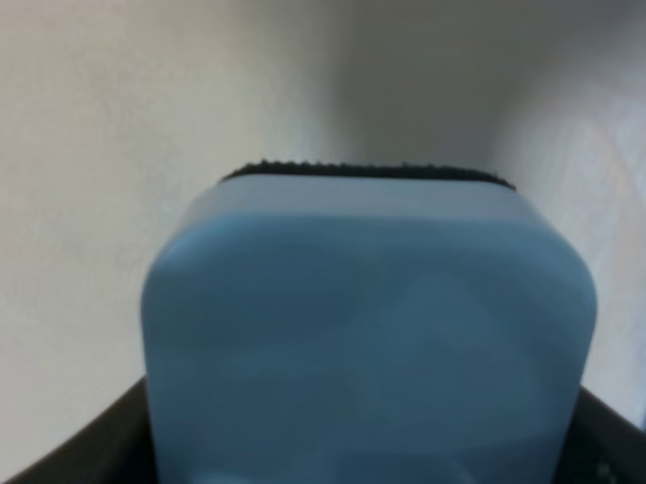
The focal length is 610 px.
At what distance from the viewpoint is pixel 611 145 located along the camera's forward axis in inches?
6.42

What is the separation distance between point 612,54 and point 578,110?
15 mm

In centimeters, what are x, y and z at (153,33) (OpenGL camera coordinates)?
(-4.4, 5.3, -16.1)

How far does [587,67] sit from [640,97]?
16 mm

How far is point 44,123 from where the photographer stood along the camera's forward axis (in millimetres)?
171

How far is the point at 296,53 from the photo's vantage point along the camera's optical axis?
160 millimetres

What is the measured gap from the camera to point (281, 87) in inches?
6.43

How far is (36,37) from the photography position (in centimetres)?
16.3

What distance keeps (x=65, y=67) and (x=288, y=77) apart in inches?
2.35

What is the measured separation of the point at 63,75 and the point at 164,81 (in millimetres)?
27

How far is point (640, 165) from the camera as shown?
0.164 metres

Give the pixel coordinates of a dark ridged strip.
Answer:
(368, 169)

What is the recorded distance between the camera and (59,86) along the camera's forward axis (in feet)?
0.549

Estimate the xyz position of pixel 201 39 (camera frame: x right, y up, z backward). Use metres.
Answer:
(-0.031, 0.052, -0.161)

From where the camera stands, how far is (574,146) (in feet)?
0.538
